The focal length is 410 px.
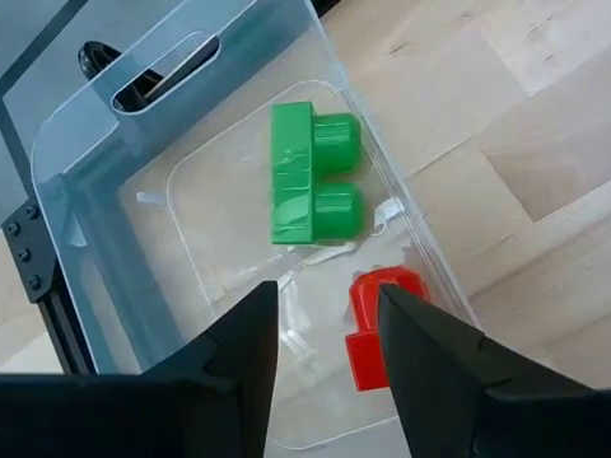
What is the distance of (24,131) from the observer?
61.90 inches

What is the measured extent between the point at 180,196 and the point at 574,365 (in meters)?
0.214

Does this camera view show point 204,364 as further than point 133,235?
No

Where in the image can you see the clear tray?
(74, 152)

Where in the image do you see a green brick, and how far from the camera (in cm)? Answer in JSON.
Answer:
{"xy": [308, 177], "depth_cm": 18.3}

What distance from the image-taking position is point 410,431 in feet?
0.284

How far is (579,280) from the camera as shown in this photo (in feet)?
0.588

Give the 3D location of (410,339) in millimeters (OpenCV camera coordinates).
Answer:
(21, 22, 85)

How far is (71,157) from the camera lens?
228 mm

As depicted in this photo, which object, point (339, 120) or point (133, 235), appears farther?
point (133, 235)

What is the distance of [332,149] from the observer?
18.8 cm

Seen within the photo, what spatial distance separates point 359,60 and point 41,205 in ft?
0.655

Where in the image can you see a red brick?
(367, 360)

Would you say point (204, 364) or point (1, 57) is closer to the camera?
point (204, 364)

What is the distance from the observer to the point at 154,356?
0.751 feet

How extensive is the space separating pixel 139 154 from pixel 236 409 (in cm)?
21.5

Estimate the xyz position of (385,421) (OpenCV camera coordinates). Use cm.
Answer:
(3.9, 9.5, 20.3)

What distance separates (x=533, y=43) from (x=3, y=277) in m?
0.363

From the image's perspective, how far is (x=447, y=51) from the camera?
0.201 m

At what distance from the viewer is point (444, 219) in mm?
198
